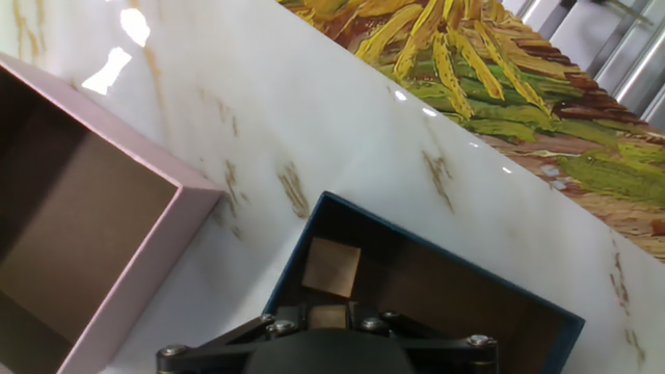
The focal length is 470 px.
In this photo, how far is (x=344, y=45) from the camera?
1.040 feet

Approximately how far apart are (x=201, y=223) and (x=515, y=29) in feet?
0.804

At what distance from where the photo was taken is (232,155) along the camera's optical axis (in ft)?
1.046

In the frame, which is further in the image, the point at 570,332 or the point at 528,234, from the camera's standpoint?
the point at 528,234

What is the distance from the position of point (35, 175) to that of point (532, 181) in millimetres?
334

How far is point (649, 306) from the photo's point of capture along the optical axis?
0.300 meters

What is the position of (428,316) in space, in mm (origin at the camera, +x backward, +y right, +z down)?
(-305, 60, 87)

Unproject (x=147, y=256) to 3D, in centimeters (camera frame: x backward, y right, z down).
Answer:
(-25.3, -10.1, 3.9)

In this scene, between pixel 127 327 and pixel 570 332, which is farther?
pixel 127 327

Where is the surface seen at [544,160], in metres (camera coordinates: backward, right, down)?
(-0.307, 0.137, -0.015)

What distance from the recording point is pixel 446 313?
305 mm

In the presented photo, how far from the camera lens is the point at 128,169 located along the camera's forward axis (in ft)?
1.049

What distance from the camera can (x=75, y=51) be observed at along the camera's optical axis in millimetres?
327

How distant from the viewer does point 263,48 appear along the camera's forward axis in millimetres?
320

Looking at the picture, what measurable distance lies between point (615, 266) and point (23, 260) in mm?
393

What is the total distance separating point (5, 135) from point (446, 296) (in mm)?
313

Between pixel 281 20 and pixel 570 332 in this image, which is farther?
pixel 281 20

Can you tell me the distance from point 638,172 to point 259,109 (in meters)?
0.251

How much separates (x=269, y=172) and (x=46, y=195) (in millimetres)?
154

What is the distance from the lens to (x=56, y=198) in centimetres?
32.2

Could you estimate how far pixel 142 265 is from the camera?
25.6cm
